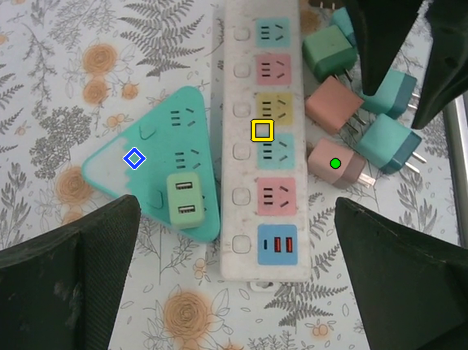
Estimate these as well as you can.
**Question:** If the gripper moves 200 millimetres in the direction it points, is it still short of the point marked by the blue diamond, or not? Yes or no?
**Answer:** No

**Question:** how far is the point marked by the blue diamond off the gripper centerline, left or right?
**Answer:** Left: 92 millimetres

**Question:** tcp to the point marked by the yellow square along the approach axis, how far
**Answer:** ~136 millimetres

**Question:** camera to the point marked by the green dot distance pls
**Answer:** ~278 millimetres

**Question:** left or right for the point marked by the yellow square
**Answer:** Right

